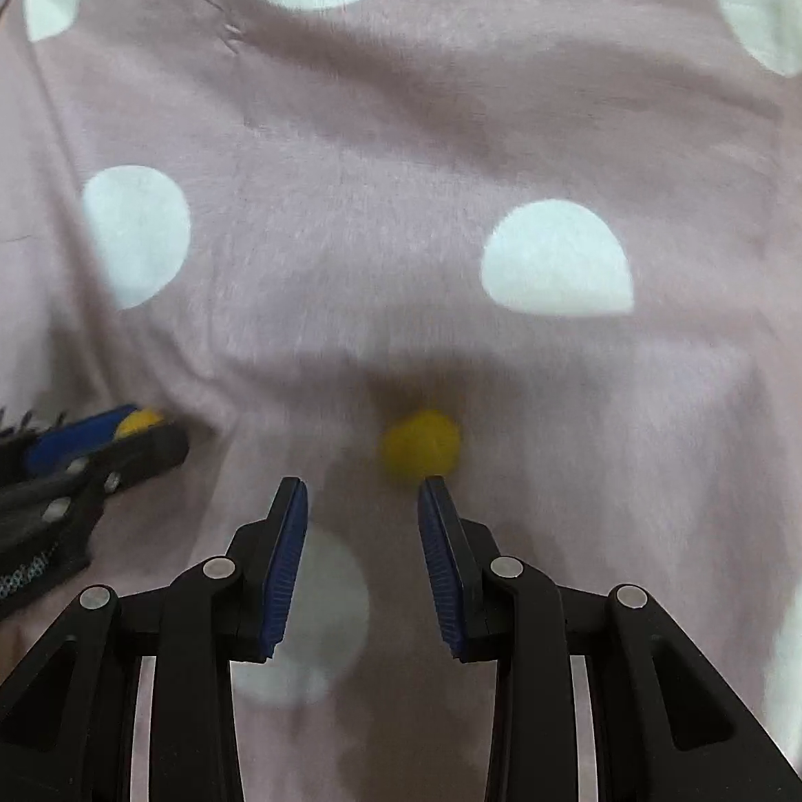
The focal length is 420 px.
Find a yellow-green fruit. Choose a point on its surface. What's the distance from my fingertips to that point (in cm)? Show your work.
Where the fingertips would meet: at (369, 495), depth ~ 12.9 cm
Yellow-green fruit: at (420, 446), depth ~ 13.7 cm
Ahead = object depth - fingertip depth = 13.7 - 12.9 = 0.8 cm
Right of the fingertips ~ 1.7 cm
Down from the fingertips ~ -1.4 cm
Straight-line distance = sqrt(ahead**2 + right**2 + down**2) = sqrt(0.8**2 + 1.7**2 + (-1.4)**2) = 2.3 cm
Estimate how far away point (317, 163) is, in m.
0.172
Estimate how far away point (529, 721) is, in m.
0.041
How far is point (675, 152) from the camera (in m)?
0.126
